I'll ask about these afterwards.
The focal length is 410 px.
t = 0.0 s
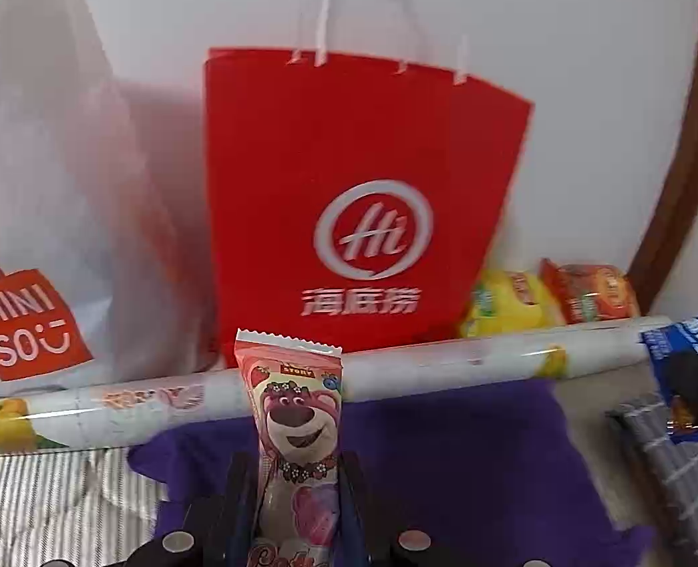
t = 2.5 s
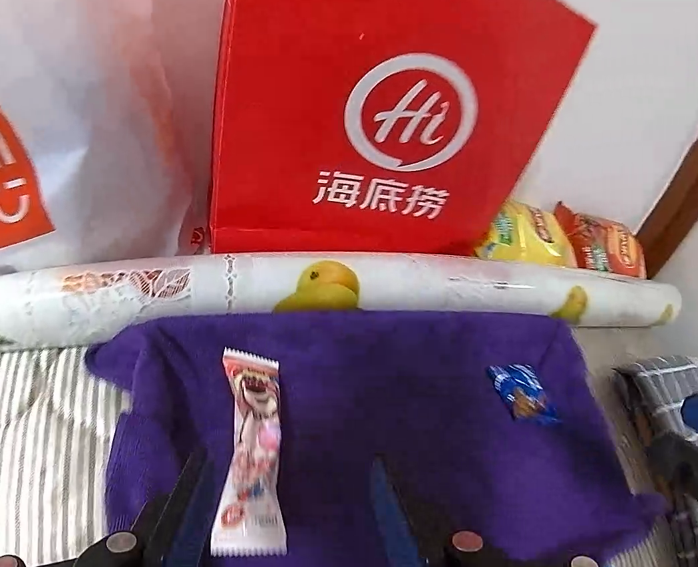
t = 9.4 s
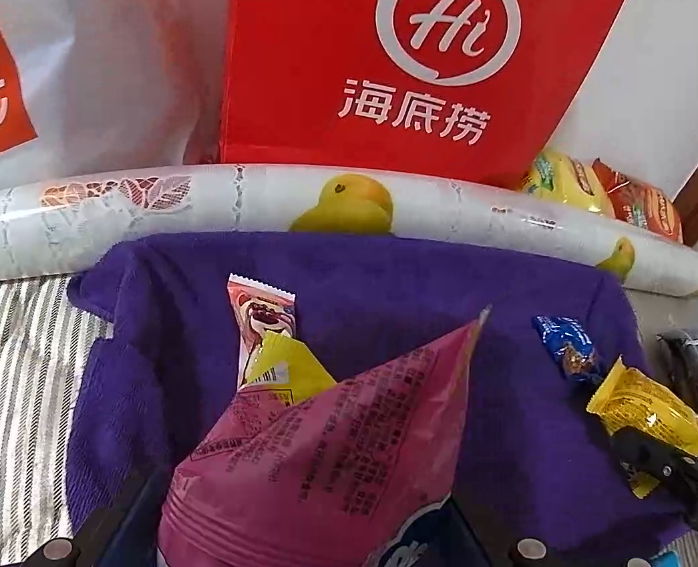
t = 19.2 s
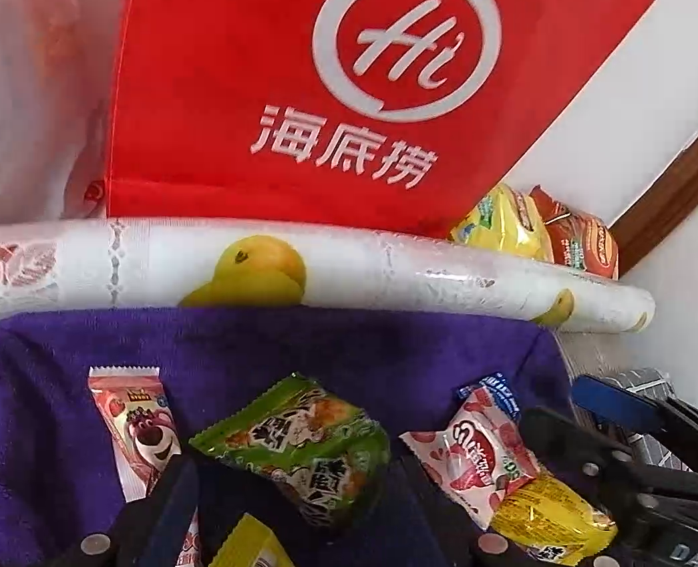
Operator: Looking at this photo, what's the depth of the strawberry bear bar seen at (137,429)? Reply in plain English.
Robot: The camera is 133 mm from the strawberry bear bar seen at (137,429).
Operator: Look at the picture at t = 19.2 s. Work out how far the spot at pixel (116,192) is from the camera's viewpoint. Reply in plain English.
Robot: Depth: 175 mm.
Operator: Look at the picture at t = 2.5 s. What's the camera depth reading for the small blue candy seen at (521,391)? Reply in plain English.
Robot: Close to 295 mm.
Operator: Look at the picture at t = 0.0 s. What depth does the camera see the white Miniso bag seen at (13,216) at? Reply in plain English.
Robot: Maybe 168 mm.
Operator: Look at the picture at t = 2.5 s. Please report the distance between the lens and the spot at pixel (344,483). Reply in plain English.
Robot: The camera is 220 mm from the spot at pixel (344,483).
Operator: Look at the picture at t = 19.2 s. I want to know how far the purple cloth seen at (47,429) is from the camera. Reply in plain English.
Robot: I'd say 121 mm.
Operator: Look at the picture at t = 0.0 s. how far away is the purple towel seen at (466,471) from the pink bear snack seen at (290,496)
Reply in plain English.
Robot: roughly 263 mm
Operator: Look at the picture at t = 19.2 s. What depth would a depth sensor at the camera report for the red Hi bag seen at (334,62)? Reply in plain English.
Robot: Depth: 155 mm.
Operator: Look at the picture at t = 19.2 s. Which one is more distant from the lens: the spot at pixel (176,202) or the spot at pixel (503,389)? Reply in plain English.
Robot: It's the spot at pixel (503,389).
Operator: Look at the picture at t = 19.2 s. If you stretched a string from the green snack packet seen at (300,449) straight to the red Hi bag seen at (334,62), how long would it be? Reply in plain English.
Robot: It's about 156 mm.
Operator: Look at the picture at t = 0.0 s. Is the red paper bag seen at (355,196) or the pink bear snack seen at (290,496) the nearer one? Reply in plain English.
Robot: The pink bear snack, it seems.
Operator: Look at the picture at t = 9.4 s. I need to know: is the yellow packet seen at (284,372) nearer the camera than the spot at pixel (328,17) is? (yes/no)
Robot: Yes
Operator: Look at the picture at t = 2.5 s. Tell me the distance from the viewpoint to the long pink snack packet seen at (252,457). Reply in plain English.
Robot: That's 194 mm.
